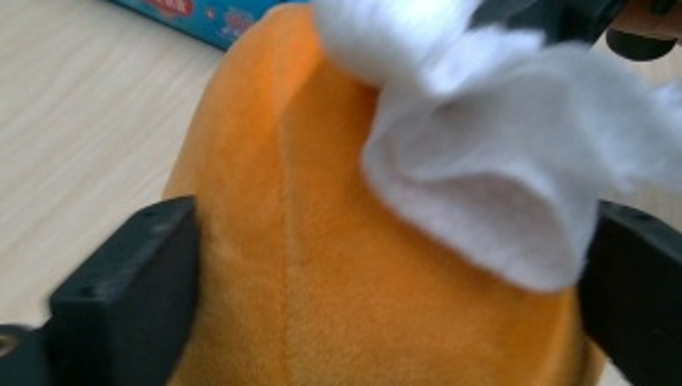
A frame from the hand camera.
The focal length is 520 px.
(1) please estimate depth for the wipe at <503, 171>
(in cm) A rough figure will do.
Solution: Approx. 6 cm
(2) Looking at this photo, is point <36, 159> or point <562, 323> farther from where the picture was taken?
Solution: Point <36, 159>
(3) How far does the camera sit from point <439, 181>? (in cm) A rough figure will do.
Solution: Approx. 7 cm
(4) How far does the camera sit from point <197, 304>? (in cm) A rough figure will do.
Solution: Approx. 9 cm
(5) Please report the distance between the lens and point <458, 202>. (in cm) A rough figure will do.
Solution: Approx. 7 cm
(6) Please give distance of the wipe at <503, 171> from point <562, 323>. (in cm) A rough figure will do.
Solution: Approx. 3 cm
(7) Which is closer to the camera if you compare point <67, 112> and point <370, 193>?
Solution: Point <370, 193>
